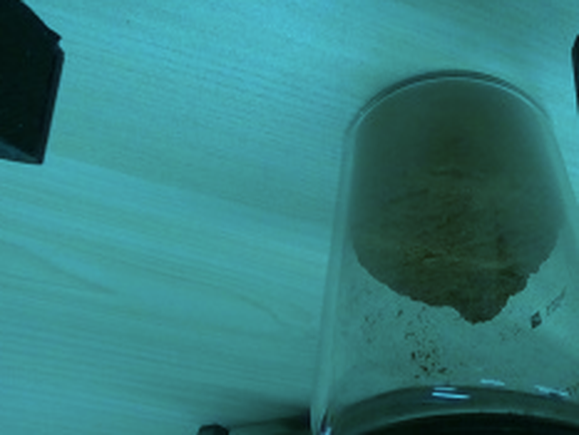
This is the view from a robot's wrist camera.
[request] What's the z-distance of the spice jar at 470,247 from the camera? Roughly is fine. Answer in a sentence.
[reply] The depth is 13 cm.
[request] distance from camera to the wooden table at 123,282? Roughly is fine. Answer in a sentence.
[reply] It's roughly 30 cm from the lens.
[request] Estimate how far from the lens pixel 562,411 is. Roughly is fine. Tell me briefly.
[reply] 11 cm or so.
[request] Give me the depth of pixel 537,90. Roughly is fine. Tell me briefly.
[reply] 17 cm from the camera.
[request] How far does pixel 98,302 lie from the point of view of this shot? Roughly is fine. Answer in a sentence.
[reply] It's 32 cm away.
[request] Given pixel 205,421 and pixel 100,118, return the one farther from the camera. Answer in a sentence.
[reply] That's pixel 205,421.
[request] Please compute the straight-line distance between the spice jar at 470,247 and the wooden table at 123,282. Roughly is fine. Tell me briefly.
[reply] 21 cm
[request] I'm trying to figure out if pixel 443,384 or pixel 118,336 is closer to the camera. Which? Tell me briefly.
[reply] Pixel 443,384, I think.
